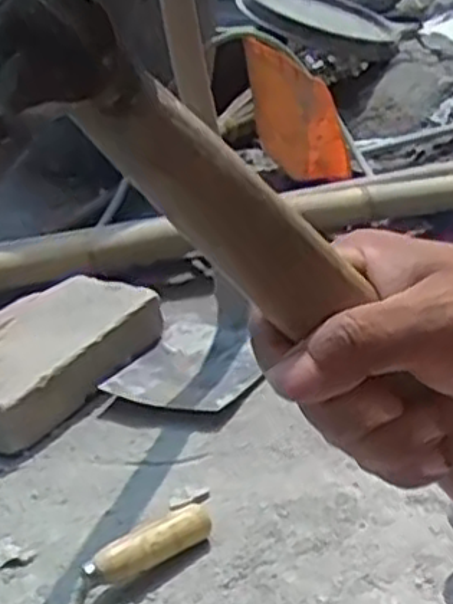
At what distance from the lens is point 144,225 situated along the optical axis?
4.531ft

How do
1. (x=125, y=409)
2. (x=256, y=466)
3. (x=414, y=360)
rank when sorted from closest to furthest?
(x=414, y=360), (x=256, y=466), (x=125, y=409)

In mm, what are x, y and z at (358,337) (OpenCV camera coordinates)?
(41, 11, 268)

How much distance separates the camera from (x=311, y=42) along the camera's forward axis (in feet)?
7.252

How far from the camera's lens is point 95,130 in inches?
9.77

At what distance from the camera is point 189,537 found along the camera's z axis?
2.611 feet

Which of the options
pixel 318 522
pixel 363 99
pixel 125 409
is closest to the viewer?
pixel 318 522

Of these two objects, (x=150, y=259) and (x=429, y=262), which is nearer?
(x=429, y=262)

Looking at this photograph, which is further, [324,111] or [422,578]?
[324,111]

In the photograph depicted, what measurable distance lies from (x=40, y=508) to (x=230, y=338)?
38.4cm

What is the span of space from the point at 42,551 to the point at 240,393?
327mm

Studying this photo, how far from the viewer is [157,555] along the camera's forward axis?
770 mm

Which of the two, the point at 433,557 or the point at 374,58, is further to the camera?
the point at 374,58

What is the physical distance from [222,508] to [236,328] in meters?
0.386

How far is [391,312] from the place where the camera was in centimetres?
27.2

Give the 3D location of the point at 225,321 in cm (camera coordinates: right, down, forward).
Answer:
(-0.2, 2.7, 120.9)

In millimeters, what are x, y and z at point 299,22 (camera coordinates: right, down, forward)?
(185, -702, 2195)

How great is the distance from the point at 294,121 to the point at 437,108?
0.476 metres

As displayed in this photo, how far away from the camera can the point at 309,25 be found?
7.268ft

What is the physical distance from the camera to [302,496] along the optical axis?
2.815ft

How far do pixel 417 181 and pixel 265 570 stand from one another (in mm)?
930

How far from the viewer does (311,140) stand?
5.283 feet

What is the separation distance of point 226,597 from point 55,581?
0.524 feet
